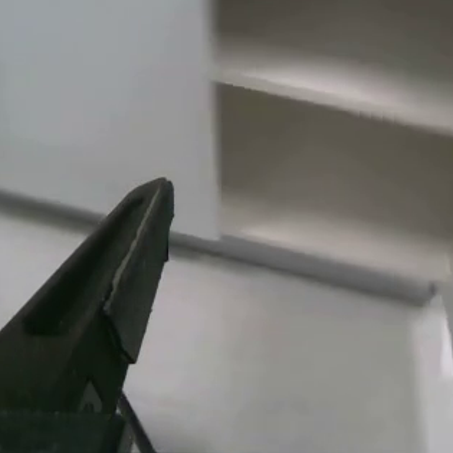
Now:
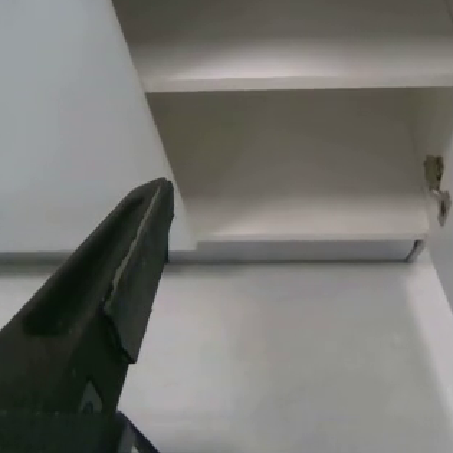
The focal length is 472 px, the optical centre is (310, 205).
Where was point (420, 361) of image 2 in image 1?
[411, 406]
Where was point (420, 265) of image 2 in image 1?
[432, 310]
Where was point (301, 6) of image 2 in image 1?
[378, 35]
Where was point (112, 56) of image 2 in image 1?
[196, 42]
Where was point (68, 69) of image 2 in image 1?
[151, 44]
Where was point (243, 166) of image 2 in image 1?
[283, 172]
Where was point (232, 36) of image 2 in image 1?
[307, 48]
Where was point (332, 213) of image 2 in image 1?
[359, 239]
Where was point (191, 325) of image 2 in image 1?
[197, 314]
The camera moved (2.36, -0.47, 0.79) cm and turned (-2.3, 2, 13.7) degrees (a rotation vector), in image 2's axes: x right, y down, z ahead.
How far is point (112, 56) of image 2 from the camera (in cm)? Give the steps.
Match in image 1: (196, 42)
Lens distortion: small
With the camera's turn undone = (196, 42) rotated by (2.3, -2, -13.7) degrees = (138, 53)
Shift in x = 138 - 112 = 26 px
Pixels from centre = 138 - 310 = -172 px
Depth = (focal length * move right - pixels from centre * move ahead) / shift = (472 * 2.36 - (-172) * 0.79) / 26 = (1113.92 - (-135.88)) / 26 = 1249.8 / 26 = 48.1 cm
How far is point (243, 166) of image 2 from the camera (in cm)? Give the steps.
Match in image 1: (283, 172)
Lens distortion: small
With the camera's turn undone = (283, 172) rotated by (2.3, -2, -13.7) degrees = (257, 162)
Shift in x = 257 - 243 = 14 px
Pixels from centre = 257 - 310 = -53 px
Depth = (focal length * move right - pixels from centre * move ahead) / shift = (472 * 2.36 - (-53) * 0.79) / 14 = (1113.92 - (-41.87)) / 14 = 1155.79 / 14 = 82.6 cm
